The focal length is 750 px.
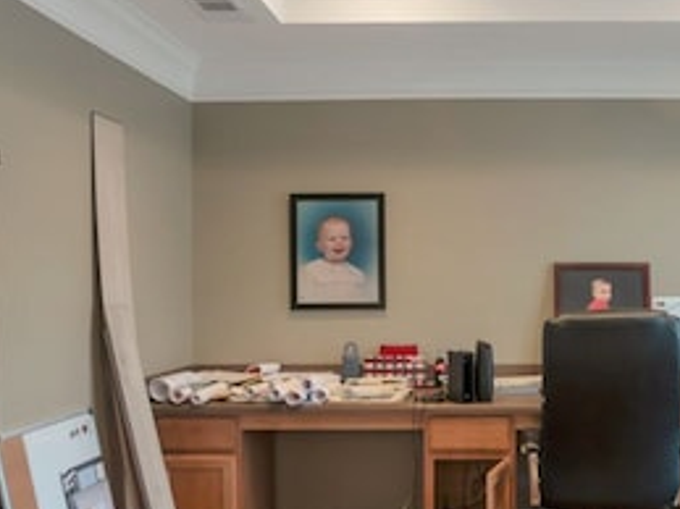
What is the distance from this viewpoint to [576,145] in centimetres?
380

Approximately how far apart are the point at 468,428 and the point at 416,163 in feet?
4.67

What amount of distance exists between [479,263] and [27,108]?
2107 millimetres

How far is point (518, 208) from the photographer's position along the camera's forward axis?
3.86 metres

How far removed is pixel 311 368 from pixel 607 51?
2.21m

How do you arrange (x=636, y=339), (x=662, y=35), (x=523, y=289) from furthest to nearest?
(x=523, y=289)
(x=662, y=35)
(x=636, y=339)

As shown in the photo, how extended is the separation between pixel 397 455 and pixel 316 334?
760mm

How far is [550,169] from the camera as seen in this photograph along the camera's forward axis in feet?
12.6

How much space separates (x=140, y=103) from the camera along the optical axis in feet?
12.1

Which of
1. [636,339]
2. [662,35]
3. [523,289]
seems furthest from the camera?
[523,289]

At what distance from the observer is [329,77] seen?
4009 mm

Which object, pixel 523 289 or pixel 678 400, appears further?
pixel 523 289

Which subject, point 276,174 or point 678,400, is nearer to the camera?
point 678,400

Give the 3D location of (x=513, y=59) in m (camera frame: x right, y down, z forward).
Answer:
(0.89, -0.99, 3.77)

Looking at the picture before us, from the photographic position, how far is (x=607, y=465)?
2.77 m

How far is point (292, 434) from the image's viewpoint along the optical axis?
4.02 metres

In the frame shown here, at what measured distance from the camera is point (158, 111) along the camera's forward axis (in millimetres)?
3860

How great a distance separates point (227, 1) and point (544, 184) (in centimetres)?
173

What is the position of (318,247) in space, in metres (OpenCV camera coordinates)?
(-0.07, -0.03, 4.04)

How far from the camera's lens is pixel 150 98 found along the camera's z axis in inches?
149

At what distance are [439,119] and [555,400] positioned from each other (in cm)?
172

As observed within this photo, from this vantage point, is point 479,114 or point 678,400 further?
point 479,114

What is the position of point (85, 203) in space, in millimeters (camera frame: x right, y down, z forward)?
(-934, -190, 3187)
